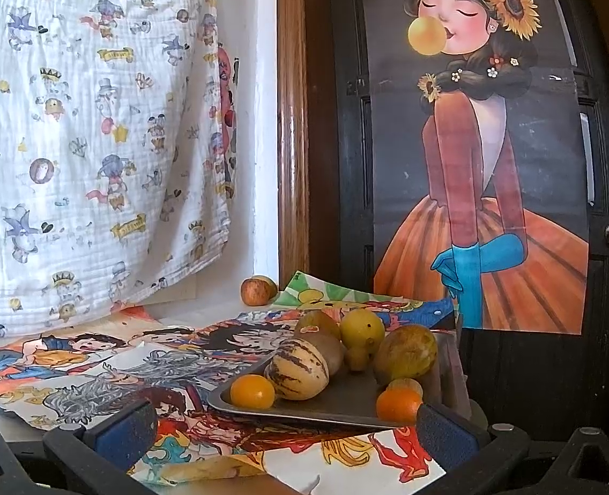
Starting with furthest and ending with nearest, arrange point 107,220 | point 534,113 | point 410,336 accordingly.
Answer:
point 534,113 → point 107,220 → point 410,336

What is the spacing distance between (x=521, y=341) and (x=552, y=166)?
18.55 inches

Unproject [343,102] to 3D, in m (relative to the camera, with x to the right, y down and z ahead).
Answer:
(0.114, -0.423, 1.112)

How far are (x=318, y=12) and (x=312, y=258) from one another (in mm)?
706

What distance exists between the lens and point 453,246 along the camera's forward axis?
1003mm

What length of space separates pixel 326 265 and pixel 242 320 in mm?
393

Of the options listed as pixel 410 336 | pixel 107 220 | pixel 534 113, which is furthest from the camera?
pixel 534 113

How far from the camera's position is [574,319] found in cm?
87.7

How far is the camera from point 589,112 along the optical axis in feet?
2.783

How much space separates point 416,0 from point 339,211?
70.8 cm

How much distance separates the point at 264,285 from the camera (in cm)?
83.4

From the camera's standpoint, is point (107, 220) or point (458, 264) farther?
point (458, 264)

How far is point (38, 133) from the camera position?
42.9 cm

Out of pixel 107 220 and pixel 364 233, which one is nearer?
pixel 107 220

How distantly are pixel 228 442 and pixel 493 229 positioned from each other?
0.916 metres

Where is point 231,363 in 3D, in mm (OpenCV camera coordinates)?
(-80, 127, 426)

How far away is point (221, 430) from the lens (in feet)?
0.869

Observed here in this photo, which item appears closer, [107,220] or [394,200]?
[107,220]

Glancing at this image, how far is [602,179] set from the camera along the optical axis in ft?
2.766

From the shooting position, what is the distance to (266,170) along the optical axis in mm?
959

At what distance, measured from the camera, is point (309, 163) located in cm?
94.3

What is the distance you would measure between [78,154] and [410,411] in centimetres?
51.5

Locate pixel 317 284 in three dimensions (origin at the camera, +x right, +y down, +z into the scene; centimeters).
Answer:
(3.0, 8.3, 90.4)
